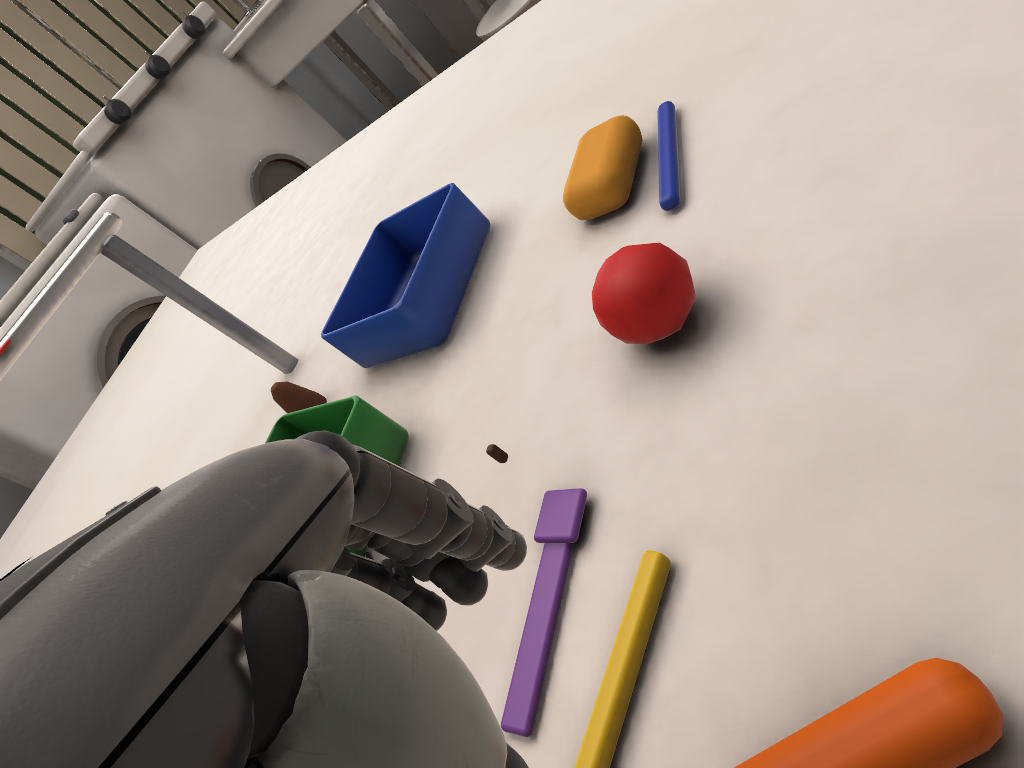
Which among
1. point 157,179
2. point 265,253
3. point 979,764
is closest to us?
point 979,764

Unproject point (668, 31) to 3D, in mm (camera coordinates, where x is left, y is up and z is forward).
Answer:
(-144, 325, 595)

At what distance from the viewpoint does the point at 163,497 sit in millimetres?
82

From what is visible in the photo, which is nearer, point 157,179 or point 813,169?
point 813,169

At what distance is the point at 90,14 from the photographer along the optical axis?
2.820m

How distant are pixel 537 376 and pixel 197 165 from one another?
2.260m

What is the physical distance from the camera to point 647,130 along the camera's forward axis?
0.521 meters

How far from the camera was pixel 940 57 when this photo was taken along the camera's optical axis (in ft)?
1.173

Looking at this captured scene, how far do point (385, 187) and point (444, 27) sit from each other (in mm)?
2518

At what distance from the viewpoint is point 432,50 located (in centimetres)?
355.5

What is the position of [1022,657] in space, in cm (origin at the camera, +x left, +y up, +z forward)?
(-15.7, -8.4, 19.8)

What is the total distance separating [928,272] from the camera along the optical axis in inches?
11.43

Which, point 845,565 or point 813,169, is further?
point 813,169

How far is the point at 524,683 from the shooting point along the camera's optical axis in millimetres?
302

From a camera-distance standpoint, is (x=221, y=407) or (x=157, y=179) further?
(x=157, y=179)

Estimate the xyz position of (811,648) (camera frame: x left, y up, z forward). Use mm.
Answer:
(-110, -97, 237)

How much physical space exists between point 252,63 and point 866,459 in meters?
2.762

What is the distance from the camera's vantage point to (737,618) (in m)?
0.261

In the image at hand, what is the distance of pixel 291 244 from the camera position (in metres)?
1.070

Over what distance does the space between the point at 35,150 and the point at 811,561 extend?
3237mm

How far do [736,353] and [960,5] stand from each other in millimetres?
247

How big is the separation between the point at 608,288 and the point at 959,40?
0.237 metres

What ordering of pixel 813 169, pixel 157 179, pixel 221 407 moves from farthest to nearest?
pixel 157 179, pixel 221 407, pixel 813 169
